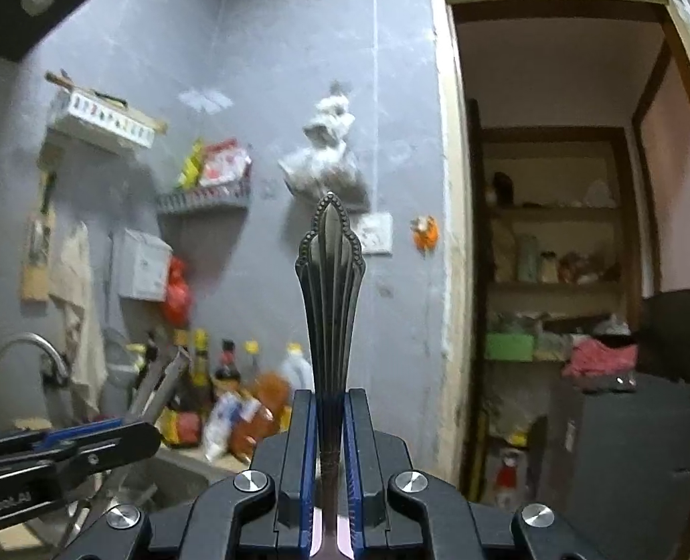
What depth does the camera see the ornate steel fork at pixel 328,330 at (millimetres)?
About 116 millimetres.

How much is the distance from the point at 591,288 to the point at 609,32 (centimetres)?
About 124.6 centimetres.

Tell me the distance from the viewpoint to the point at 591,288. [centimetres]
About 182.1 centimetres.

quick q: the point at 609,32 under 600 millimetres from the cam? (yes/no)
No.

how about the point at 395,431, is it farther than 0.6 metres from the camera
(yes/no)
Yes.

